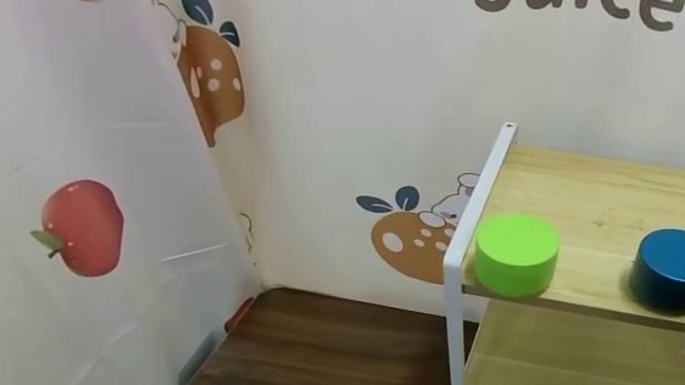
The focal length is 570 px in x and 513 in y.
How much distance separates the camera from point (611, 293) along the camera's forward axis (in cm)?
34.2

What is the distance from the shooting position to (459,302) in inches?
14.65

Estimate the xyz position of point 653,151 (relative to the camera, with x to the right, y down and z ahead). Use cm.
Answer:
(27.5, -4.6, 46.9)

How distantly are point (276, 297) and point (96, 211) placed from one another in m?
0.289

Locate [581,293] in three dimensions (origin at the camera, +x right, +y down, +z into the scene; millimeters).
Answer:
(153, 72, 345)

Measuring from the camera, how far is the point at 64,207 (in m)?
0.567

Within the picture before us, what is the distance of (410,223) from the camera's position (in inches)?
24.61

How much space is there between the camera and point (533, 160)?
47.9cm

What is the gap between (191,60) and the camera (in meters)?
0.636

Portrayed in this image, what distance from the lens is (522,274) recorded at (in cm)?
34.6

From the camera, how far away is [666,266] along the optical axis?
307 mm

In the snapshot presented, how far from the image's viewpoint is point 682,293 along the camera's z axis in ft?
0.993

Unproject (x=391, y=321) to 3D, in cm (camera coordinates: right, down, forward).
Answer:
(6.1, 18.8, 74.7)
